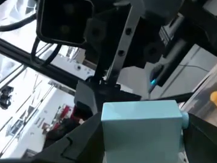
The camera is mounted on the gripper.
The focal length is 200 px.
Between the pale blue block at (142, 133) and the point at (110, 90), the more distant from the lens is the point at (110, 90).
Between the point at (190, 67) and the point at (15, 47), the more distant from the lens is the point at (190, 67).
Between the point at (142, 129) and the point at (89, 18), the more distant from the lens is the point at (89, 18).
Between the point at (98, 56) and the point at (133, 129), the more distant from the lens is the point at (98, 56).
Going straight from the pale blue block at (142, 133) to the point at (89, 18) covers 4.8 inches.
The distance separating the point at (98, 56) and the point at (190, 67) is roughly 107.6 inches.
Taking depth into account, the point at (15, 47) and the point at (110, 90) are 20.6 inches apart.
